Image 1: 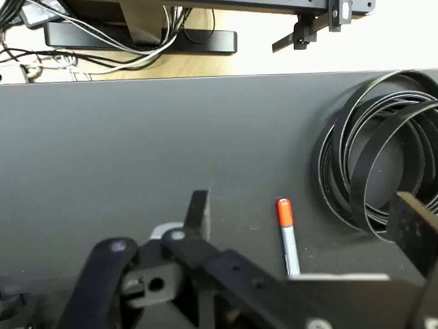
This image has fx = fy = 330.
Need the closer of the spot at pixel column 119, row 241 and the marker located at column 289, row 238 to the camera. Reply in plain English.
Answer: The spot at pixel column 119, row 241 is in front.
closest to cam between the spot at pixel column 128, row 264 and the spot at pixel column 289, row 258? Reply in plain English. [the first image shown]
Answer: It looks like the spot at pixel column 128, row 264 is nearer.
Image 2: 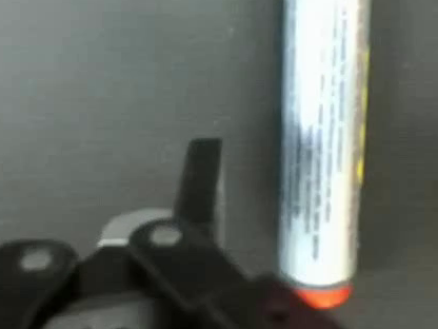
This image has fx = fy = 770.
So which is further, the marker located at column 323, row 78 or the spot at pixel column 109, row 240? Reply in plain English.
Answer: The more distant is the marker located at column 323, row 78.
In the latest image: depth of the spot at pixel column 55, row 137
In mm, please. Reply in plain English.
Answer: Looks like 188mm.
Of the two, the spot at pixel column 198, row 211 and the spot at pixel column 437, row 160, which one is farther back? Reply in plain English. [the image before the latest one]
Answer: I'd go with the spot at pixel column 437, row 160.
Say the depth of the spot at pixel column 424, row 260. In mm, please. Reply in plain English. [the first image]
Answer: Its depth is about 127mm.
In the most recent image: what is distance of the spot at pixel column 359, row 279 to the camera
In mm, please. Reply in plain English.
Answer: The spot at pixel column 359, row 279 sits about 202mm away.
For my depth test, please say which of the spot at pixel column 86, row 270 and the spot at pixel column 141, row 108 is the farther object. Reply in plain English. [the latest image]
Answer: The spot at pixel column 141, row 108 is deeper.
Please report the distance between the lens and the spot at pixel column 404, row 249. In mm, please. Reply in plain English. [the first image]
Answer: It's 142mm away.
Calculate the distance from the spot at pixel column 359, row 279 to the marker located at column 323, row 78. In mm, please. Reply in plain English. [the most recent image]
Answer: My estimate is 64mm.
